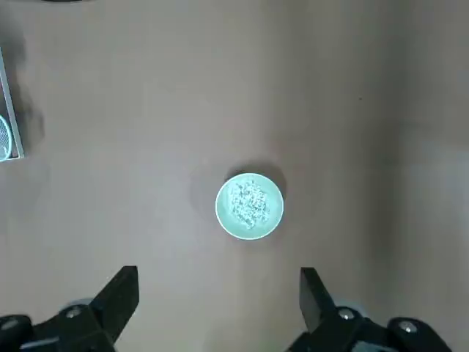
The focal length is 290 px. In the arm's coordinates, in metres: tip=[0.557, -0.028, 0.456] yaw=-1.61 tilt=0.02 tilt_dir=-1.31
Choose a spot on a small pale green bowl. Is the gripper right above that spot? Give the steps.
Small pale green bowl: pixel (231, 225)
Where the gripper would land: (230, 180)
Gap right in the picture ≈ 0.002 m
Gap up in the picture ≈ -0.095 m
Picture right, in the arm's axes = (cos(yaw), sin(yaw)) = (cos(-1.61), sin(-1.61)) = (-0.039, -0.999)
Picture up, in the arm's axes = (-sin(yaw), cos(yaw)) = (0.999, -0.039)
Move = gap right × picture right + gap up × picture up = 0.002 × (-0.039, -0.999) + (-0.095) × (0.999, -0.039) = (-0.095, 0.002) m
Target = tip + move = (0.557, -0.028) + (-0.095, 0.002) = (0.462, -0.026) m
Length of the move = √((-0.095)² + 0.002²) = 0.095 m
Lined up (within 0.02 m)? 0.095 ≥ 0.02, so no
